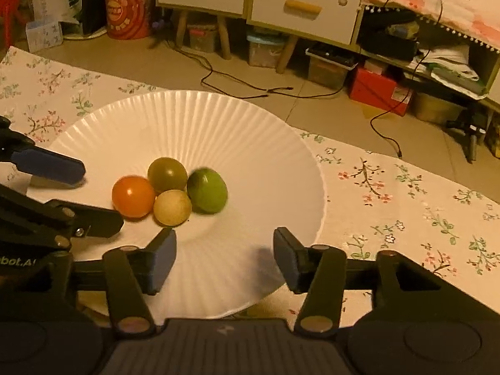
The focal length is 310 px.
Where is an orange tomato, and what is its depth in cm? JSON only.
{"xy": [133, 194], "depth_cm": 16.5}
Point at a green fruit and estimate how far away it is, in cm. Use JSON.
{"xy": [207, 188], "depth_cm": 17.5}
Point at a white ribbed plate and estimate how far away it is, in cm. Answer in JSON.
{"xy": [225, 269], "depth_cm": 14.5}
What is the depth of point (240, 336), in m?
0.053
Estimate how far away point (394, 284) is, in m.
0.065
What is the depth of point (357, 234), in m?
0.181
